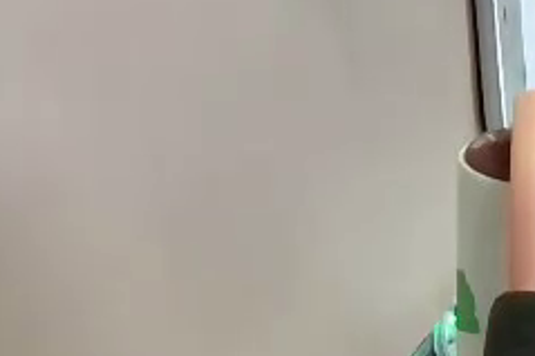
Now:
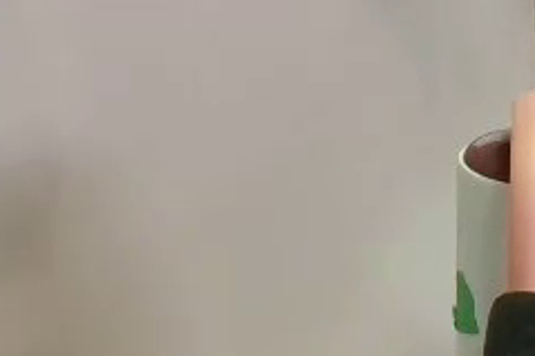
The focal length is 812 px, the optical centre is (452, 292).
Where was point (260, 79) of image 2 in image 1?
[184, 48]
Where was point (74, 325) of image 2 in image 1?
[1, 273]
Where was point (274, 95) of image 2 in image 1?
[197, 64]
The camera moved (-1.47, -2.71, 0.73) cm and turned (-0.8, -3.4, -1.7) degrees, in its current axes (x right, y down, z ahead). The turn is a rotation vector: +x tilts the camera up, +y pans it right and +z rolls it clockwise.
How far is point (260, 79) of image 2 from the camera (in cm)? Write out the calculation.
Match in image 1: (184, 48)
Lens distortion: too large to triangulate
Depth by eye ≈ 37.1 cm
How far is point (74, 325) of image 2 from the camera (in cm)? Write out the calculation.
Match in image 1: (1, 273)
Lens distortion: too large to triangulate
Depth by eye ≈ 27.1 cm
